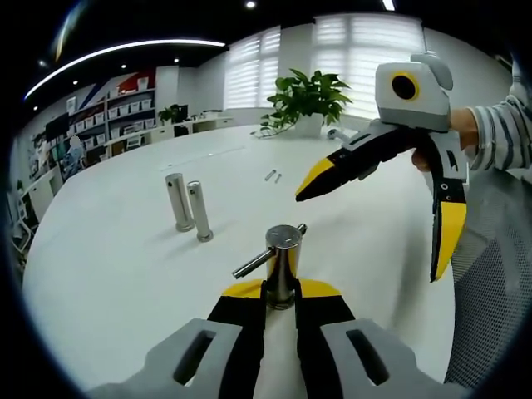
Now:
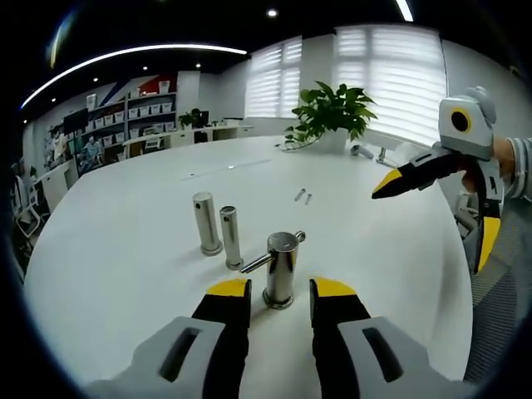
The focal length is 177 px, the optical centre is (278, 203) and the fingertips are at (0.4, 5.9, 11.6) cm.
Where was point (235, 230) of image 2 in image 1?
[201, 201]
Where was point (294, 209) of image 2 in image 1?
[264, 188]
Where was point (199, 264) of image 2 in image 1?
[174, 240]
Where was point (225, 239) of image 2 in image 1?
[193, 212]
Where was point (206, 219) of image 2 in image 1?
[178, 196]
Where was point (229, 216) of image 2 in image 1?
[195, 188]
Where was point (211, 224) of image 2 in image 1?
[183, 201]
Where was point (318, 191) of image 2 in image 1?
[289, 172]
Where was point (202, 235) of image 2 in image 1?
[176, 213]
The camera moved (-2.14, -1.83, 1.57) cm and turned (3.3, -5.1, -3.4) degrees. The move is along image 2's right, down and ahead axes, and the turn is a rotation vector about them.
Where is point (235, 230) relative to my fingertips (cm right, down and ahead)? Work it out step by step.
In image 1: (201, 201)
Lens distortion: small
With the camera's turn undone = (201, 201) rotated by (-3.3, 5.1, 3.4) degrees = (219, 207)
Parallax in y = 207 - 230 = -23 px
Pixels from centre = 207 - 203 = 4 px
Depth = (focal length * move down - pixels from centre * move ahead) / parallax = (177 * (-1.83) - 4 * 1.57) / (-23) = (-323.91 - 6.28) / (-23) = -330.19 / (-23) = 14.4 cm
Right of the camera ~ -3.6 cm
Down from the camera ~ 2.3 cm
Offset = (right, down, depth) - fingertips = (-3.6, 2.3, 14.4) - (0.4, 5.9, 11.6) = (-4.0, -3.6, 2.8) cm
Between the fingers? no
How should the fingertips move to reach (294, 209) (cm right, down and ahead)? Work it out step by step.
In image 1: (264, 188)
Lens distortion: small
With the camera's turn undone = (264, 188) rotated by (-3.3, 5.1, 3.4) degrees = (280, 198)
Parallax in x = 280 - 294 = -14 px
Pixels from centre = 280 - 278 = 2 px
Depth = (focal length * move right - pixels from centre * move ahead) / parallax = (177 * (-2.14) - 2 * 1.57) / (-14) = (-378.78 - 3.14) / (-14) = -381.92 / (-14) = 27.3 cm
Right of the camera = (x - centre x) * depth / focal length = (294 - 278) * 27.3 / 177 = 2.5 cm
Down from the camera = (y - centre y) * depth / focal length = (209 - 203) * 27.3 / 177 = 0.9 cm
Offset = (right, down, depth) - fingertips = (2.5, 0.9, 27.3) - (0.4, 5.9, 11.6) = (2.1, -5.0, 15.7) cm
Between the fingers? no
